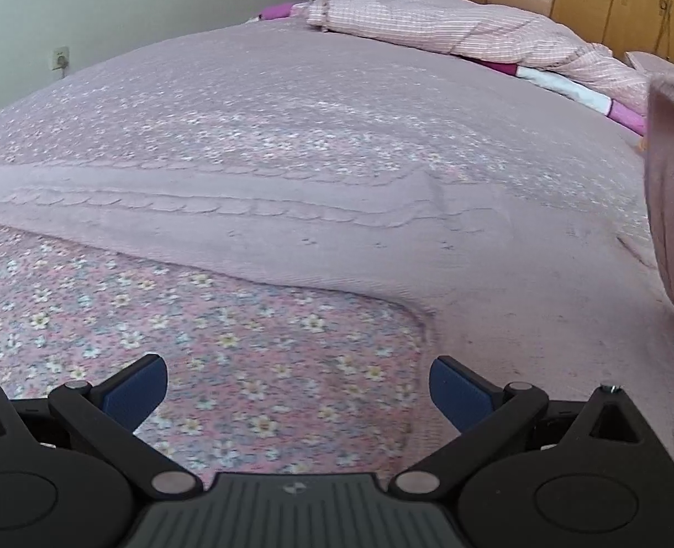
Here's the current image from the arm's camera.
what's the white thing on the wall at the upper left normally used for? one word Power
The point at (297, 225) is how far from the camera? Use mm. Answer in JSON. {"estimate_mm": 279}
distance camera the spot at (154, 190)
Use mm. Answer in JSON. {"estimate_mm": 284}
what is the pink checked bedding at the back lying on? on the bed
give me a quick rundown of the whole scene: A black gripper with blue pads on its two open fingers is over a bed covered in small-flowered fabric with plain pale pink bands. A rumpled checked cover lies toward the back, with some magenta, white and purple fabric showing beneath it. Behind the bed there's a pale wall on the left and yellowish-brown wood at the upper right.
